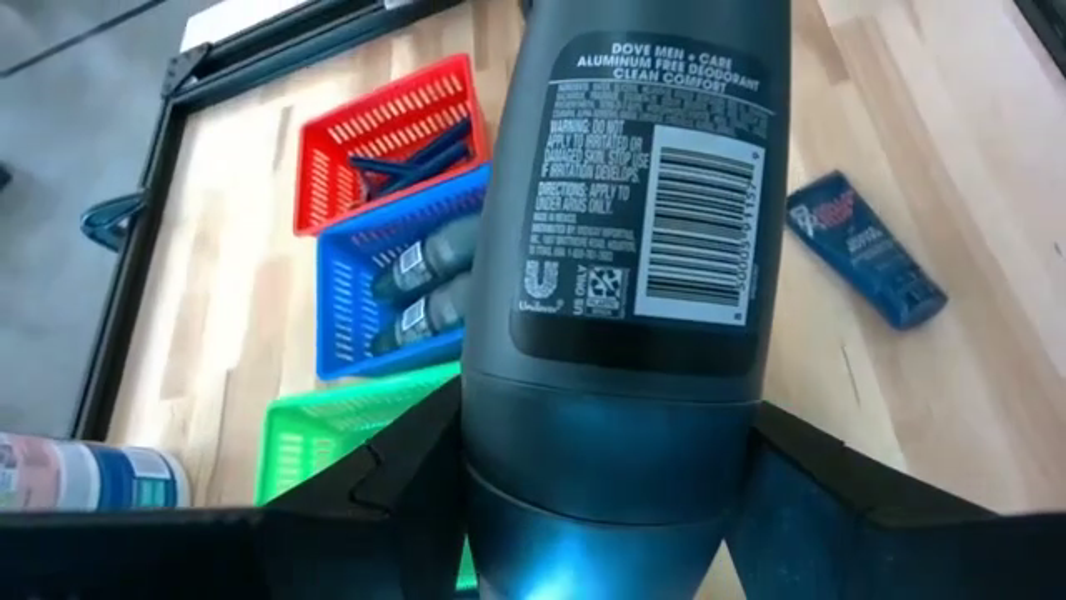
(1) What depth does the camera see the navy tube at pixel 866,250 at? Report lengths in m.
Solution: 0.293 metres
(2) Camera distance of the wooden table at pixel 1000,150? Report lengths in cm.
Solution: 31.7 centimetres
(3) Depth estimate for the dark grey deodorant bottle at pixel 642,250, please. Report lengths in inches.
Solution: 2.8 inches
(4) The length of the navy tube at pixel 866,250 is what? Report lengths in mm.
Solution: 100 millimetres
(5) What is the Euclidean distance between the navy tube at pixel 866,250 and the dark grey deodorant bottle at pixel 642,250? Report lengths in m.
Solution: 0.278 metres
